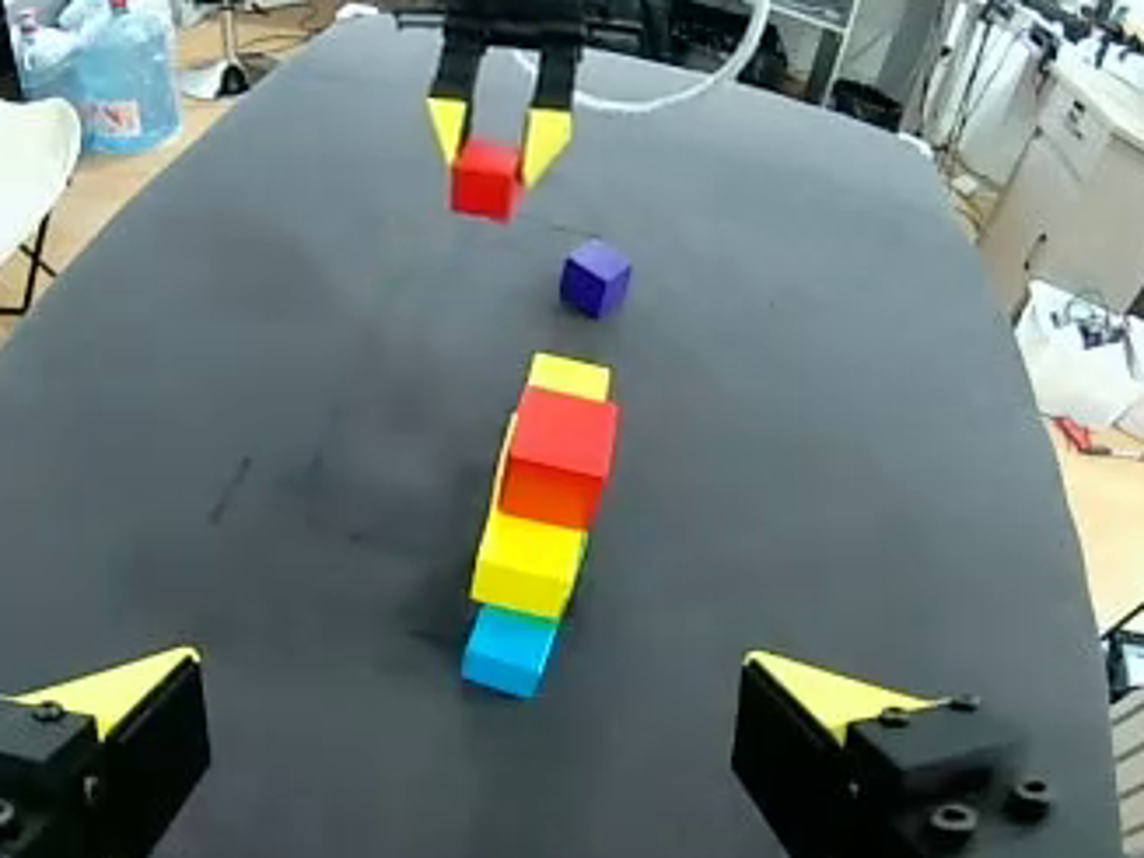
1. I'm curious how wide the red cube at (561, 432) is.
3.0 cm
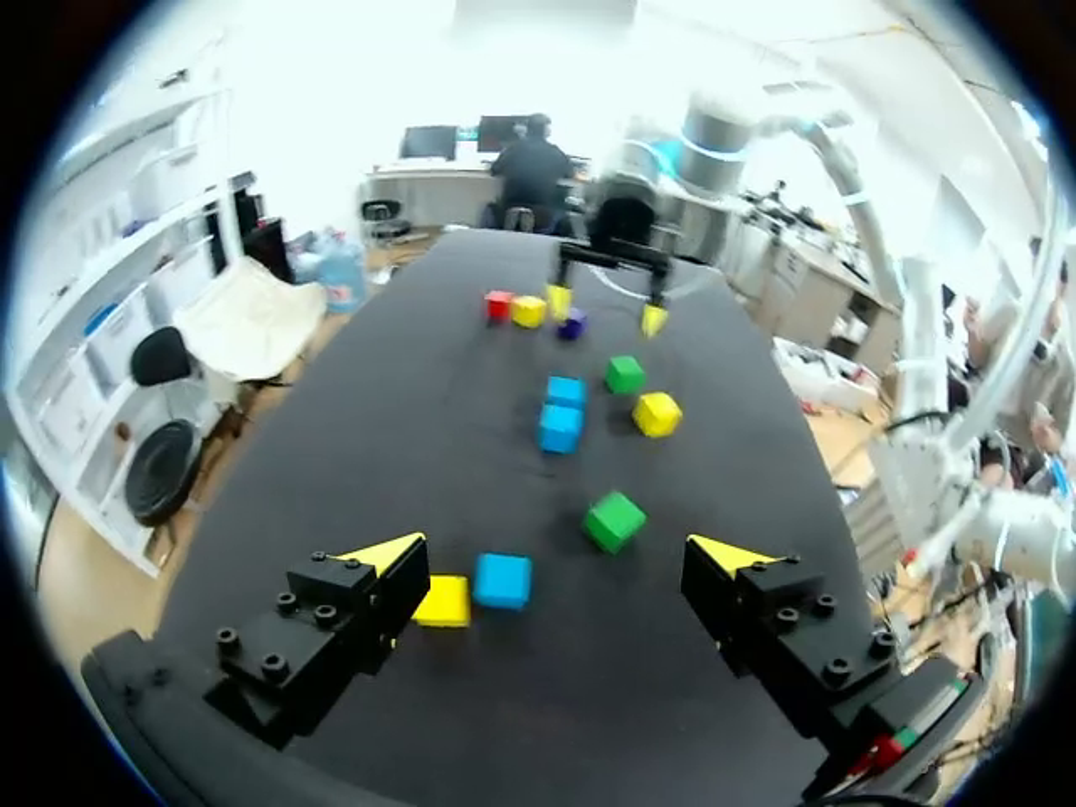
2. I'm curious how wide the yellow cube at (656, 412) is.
4.9 cm
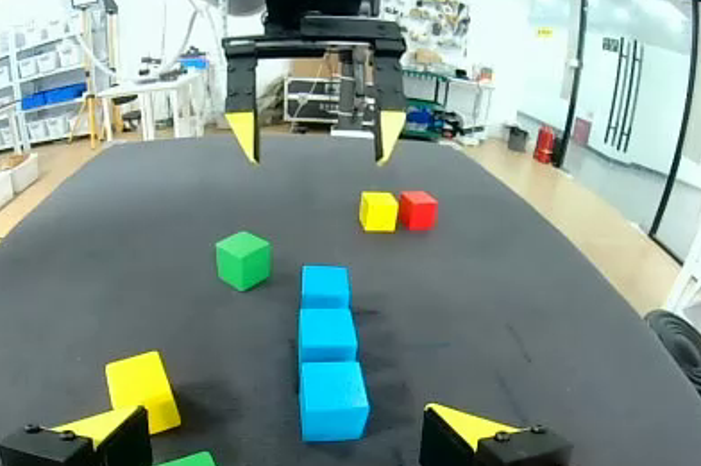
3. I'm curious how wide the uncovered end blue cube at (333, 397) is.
3.1 cm
